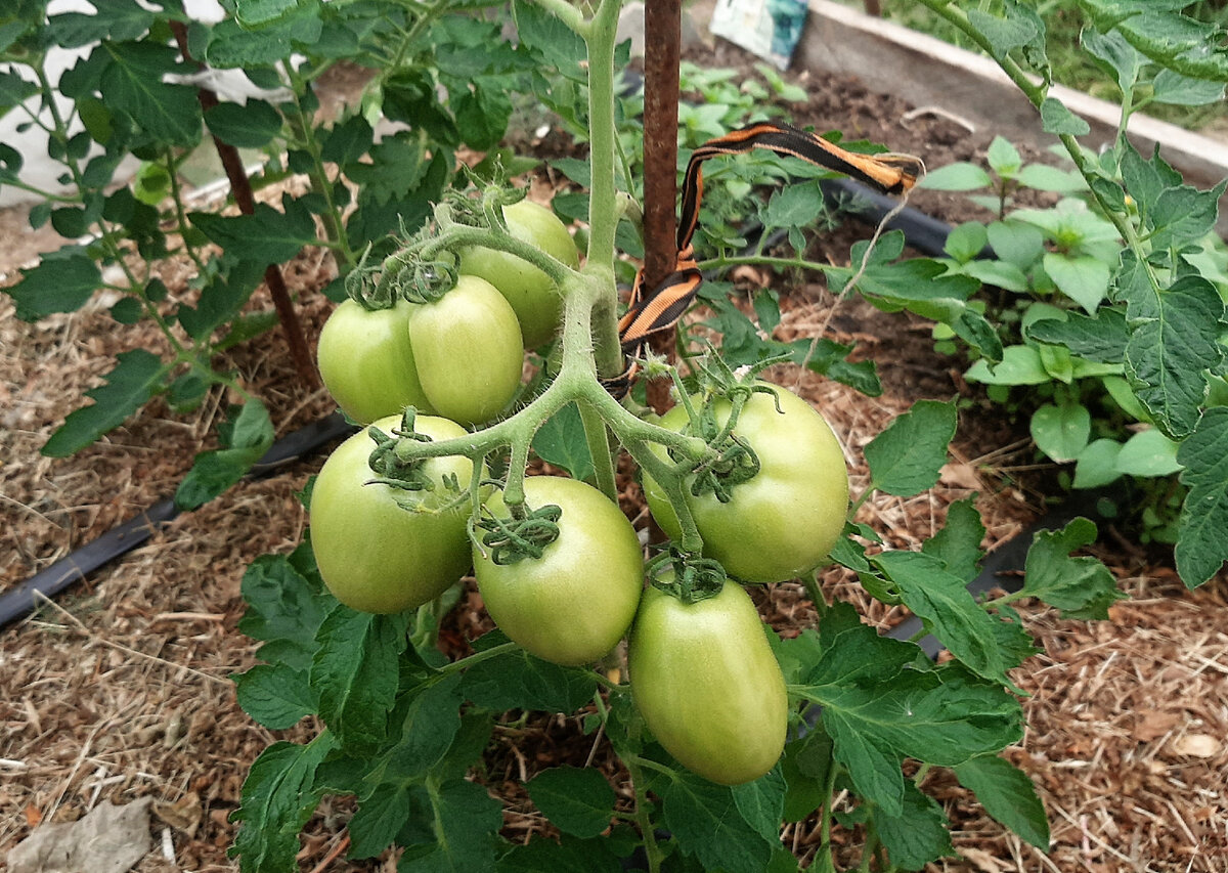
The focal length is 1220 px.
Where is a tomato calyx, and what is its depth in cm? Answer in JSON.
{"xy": [520, 534], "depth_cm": 37.7}
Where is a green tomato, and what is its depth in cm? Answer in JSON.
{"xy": [708, 683], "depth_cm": 39.2}
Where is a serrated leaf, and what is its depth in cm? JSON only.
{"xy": [357, 673], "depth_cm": 43.3}
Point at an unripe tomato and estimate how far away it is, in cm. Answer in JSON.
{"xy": [774, 496], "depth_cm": 40.0}
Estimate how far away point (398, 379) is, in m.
0.442
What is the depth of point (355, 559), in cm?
39.9
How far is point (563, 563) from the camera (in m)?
0.383
